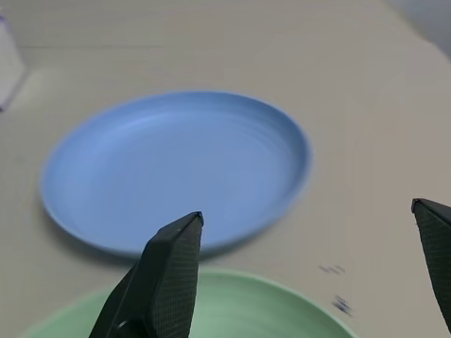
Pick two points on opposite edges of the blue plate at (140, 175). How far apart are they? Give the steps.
Real size ≈ 18.9 cm
Opposite edges: (42, 180), (308, 167)
Size in pixels = √((308 - 42)² + (180 - 167)²) = 266 px
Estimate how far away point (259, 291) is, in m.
0.223
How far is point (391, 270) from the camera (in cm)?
24.0
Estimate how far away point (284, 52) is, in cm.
49.5
